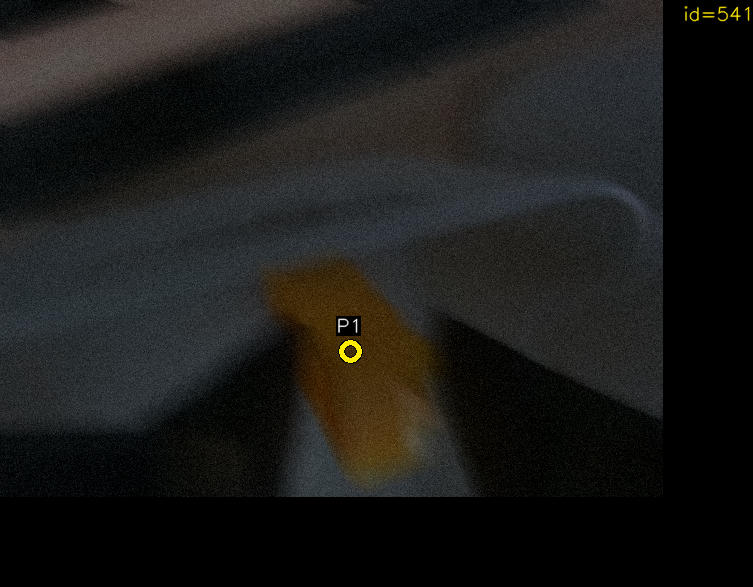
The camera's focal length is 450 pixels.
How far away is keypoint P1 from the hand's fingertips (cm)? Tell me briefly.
The gap is 1.3 cm.
